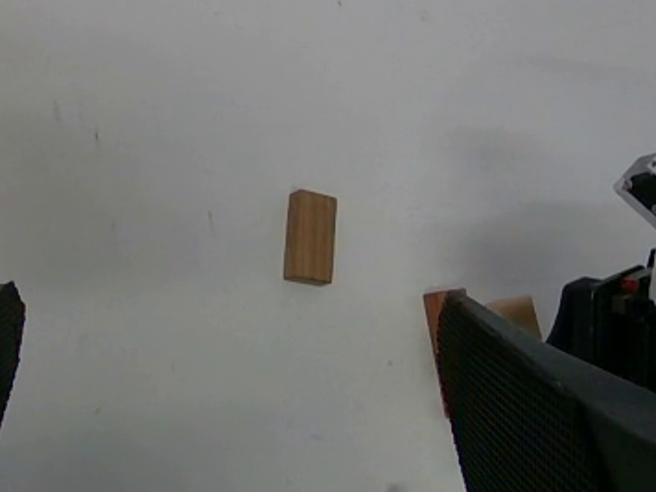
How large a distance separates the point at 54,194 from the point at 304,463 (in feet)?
0.750

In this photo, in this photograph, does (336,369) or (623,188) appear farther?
(336,369)

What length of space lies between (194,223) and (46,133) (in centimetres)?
10.5

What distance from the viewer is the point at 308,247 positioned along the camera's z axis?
1.570ft

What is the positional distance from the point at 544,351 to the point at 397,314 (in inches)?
16.27

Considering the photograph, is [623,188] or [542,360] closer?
[542,360]

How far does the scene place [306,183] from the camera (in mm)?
502

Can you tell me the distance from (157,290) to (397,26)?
0.294 metres

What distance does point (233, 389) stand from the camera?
446mm

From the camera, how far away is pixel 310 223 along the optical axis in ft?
1.583

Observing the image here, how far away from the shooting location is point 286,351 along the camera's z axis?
47.1 cm

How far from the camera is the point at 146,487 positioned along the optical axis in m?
0.407

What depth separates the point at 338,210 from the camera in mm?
512

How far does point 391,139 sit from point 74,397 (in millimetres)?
296

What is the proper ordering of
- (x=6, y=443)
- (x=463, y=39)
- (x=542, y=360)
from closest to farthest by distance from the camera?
(x=542, y=360)
(x=6, y=443)
(x=463, y=39)

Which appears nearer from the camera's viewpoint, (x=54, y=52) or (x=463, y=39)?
(x=54, y=52)

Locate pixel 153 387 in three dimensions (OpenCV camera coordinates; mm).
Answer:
(-102, 83, 419)

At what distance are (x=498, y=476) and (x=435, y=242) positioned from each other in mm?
448

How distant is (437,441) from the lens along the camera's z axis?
52.4cm

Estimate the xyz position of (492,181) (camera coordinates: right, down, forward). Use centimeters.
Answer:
(13.3, -5.3, 60.1)

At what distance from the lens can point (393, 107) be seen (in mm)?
557

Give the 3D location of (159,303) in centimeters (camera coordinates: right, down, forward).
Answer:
(-10.2, 3.4, 43.0)

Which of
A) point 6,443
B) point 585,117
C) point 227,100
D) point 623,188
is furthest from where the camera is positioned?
point 585,117
